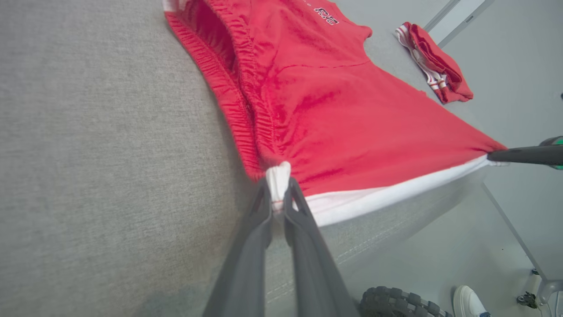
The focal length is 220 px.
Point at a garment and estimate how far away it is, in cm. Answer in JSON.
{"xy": [438, 66], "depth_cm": 38.8}
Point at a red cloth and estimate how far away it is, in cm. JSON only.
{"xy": [323, 113], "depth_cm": 17.8}
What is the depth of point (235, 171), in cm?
15.1
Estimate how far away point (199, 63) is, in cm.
16.4
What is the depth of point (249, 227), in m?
0.08
